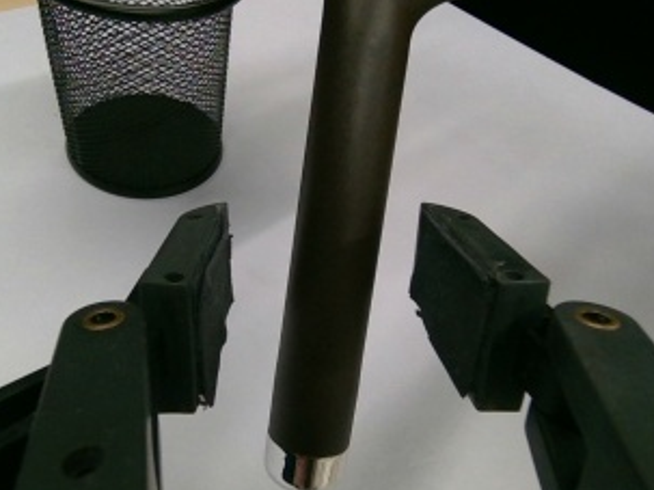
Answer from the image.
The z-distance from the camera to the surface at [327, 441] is 4.3 in.
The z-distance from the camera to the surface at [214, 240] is 3.5 in.
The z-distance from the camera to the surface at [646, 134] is 16.1 in.
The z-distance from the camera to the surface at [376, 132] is 3.5 in.
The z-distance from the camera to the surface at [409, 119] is 13.3 in.
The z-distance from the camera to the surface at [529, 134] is 14.3 in.
